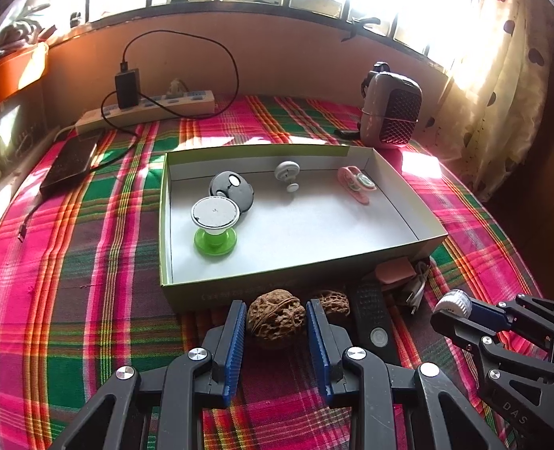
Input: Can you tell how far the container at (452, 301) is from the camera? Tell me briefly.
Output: 5.1 inches from the camera.
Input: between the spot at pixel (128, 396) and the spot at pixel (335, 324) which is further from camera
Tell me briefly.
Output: Looks like the spot at pixel (335, 324).
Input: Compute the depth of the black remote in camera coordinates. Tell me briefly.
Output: The black remote sits about 5.5 inches away.
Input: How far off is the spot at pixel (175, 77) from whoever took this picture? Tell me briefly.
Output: Depth: 16.1 inches.
